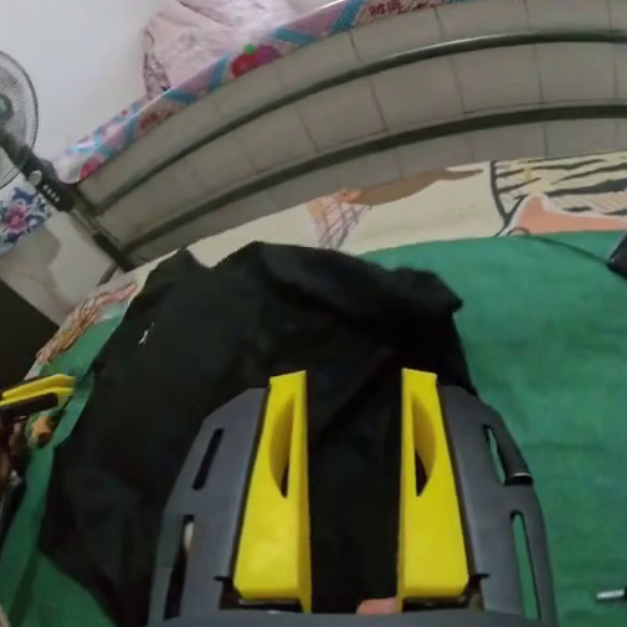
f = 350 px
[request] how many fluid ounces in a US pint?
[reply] 16 fluid ounces
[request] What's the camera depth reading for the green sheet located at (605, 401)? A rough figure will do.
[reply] 0.26 m, roughly.
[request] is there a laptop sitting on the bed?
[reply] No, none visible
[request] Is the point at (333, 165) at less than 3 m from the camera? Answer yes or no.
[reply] Yes.
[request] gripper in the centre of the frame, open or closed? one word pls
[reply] Open
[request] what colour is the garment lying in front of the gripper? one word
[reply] Black
